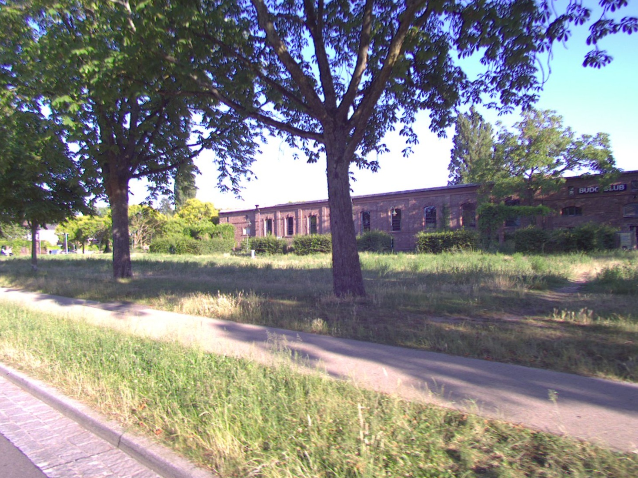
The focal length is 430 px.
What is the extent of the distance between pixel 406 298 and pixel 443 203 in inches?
1602

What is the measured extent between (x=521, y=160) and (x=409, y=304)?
3523cm

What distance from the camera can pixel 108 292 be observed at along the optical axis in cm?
1233

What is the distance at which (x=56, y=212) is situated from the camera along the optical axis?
20.7m

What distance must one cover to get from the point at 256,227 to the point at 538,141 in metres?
40.2

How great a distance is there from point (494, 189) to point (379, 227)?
536 inches

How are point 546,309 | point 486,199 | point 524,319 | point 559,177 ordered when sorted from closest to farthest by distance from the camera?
point 524,319 < point 546,309 < point 559,177 < point 486,199

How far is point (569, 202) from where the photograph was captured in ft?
132

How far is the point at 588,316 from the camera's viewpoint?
6.46 metres

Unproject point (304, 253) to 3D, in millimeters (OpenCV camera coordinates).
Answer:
(-1409, 1330, 40749)

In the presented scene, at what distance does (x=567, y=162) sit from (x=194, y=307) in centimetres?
3781

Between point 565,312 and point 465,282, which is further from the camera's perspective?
point 465,282

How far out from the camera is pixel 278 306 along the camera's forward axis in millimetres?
8629

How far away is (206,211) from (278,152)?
6295 centimetres

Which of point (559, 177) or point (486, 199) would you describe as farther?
point (486, 199)

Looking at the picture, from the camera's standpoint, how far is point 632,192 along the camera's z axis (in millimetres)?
37357

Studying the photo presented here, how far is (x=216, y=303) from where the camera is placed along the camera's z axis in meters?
9.29

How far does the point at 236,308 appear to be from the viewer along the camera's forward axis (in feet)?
29.5

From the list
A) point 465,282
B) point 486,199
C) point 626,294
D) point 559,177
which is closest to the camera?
point 626,294

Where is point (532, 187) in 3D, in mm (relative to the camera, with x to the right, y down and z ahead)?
(17990, -4284, 37593)

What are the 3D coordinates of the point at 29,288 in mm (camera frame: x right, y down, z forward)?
(-11329, 1867, 16481)

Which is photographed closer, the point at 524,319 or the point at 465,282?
the point at 524,319

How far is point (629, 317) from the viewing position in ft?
21.4
